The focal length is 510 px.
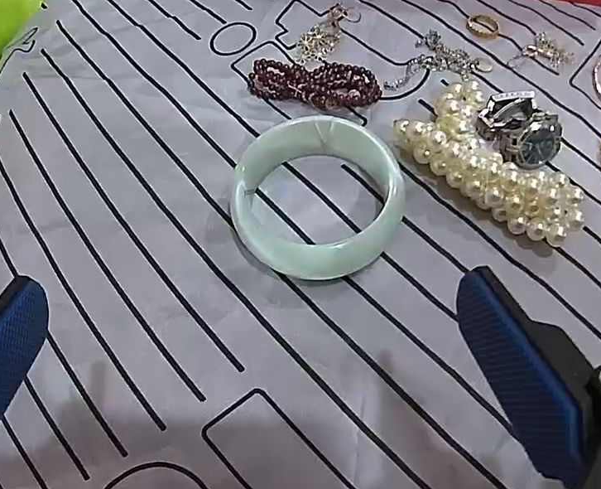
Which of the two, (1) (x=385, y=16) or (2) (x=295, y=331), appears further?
(1) (x=385, y=16)

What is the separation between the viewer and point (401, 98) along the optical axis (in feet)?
0.81

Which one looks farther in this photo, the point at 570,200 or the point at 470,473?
the point at 570,200

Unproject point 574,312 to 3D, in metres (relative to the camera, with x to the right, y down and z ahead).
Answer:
(0.115, 0.034, 0.192)

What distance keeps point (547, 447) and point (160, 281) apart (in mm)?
166

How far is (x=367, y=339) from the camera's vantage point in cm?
19.4

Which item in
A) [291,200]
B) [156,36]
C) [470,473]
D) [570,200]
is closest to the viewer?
[470,473]

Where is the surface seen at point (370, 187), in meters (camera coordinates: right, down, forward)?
(0.031, -0.025, 0.225)

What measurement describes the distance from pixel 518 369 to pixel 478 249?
12.4cm

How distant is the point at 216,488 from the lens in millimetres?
170

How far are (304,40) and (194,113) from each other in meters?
0.08

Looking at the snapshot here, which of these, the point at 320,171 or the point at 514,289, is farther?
the point at 320,171

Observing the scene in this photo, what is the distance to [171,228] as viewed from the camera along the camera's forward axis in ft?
0.72

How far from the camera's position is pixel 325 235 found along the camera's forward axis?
0.21 m

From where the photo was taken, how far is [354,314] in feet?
0.65

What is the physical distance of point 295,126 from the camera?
0.712ft

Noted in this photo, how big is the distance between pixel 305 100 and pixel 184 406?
0.16 meters

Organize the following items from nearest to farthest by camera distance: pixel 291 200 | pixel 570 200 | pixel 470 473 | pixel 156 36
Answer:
1. pixel 470 473
2. pixel 570 200
3. pixel 291 200
4. pixel 156 36

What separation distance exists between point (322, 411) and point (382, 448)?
2.7cm

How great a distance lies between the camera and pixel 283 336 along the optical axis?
0.644 ft

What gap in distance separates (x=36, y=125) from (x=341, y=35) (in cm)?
17.8

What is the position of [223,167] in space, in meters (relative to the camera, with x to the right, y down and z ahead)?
(-0.036, -0.036, 0.232)

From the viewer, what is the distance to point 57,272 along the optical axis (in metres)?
0.21
